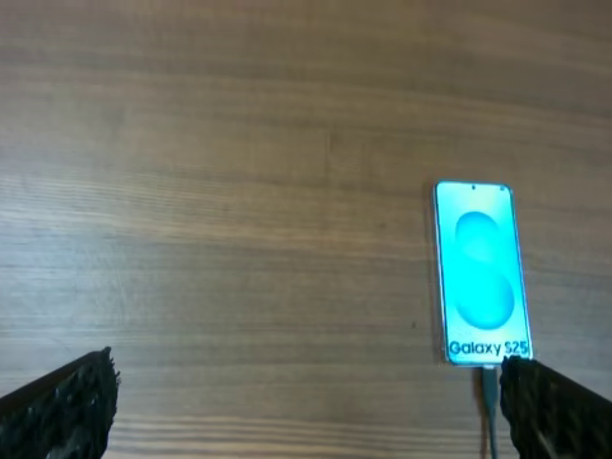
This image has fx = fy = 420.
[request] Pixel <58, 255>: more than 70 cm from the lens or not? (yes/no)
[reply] no
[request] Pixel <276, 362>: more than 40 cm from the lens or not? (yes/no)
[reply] no
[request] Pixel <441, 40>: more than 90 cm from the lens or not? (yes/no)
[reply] no
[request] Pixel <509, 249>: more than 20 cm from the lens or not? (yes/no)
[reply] yes
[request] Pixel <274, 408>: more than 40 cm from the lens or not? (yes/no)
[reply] no
